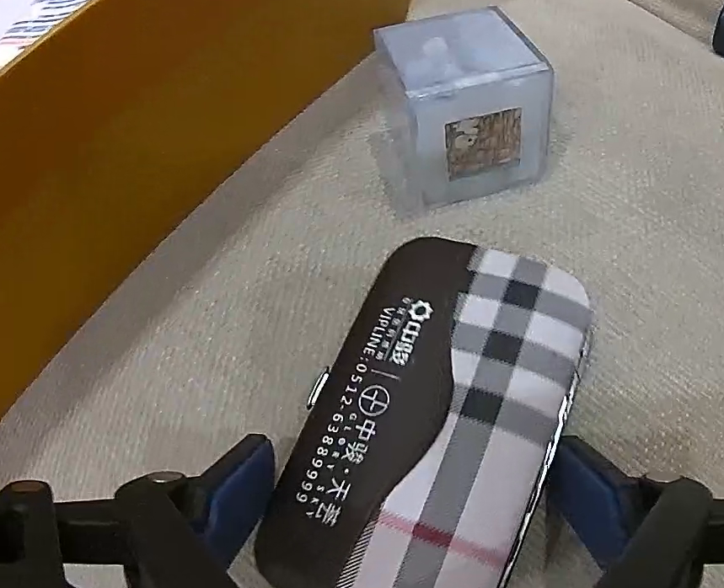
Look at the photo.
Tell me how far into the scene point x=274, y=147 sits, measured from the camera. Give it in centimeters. The camera sees point x=274, y=147 at a depth of 23.9 centimeters.
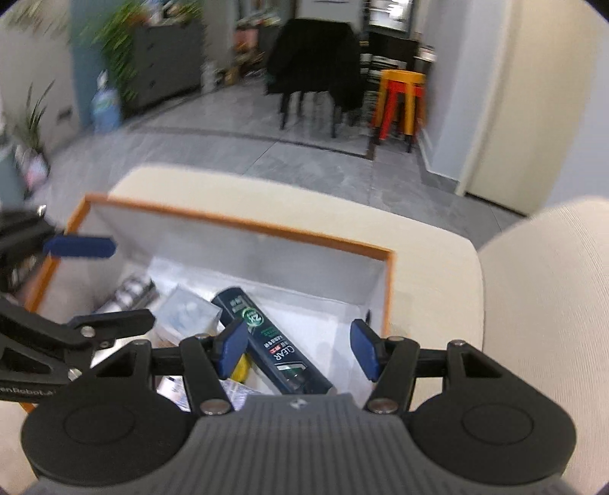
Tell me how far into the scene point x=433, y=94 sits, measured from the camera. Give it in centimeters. The camera sees point x=433, y=94 at a depth of 156.3 centimeters.
